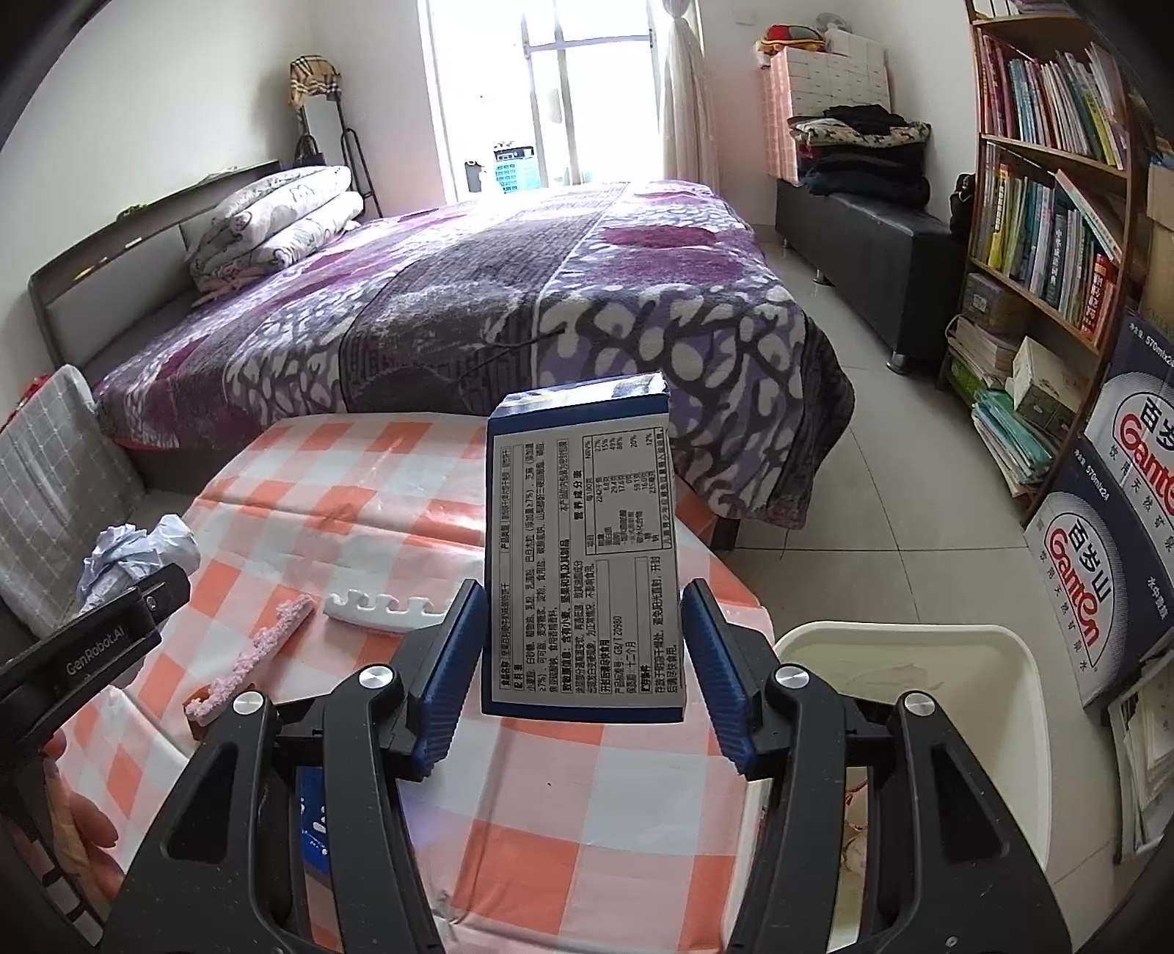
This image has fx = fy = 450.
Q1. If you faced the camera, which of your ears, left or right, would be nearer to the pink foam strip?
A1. Right

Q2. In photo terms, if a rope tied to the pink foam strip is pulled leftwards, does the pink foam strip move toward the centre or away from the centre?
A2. Away from the centre

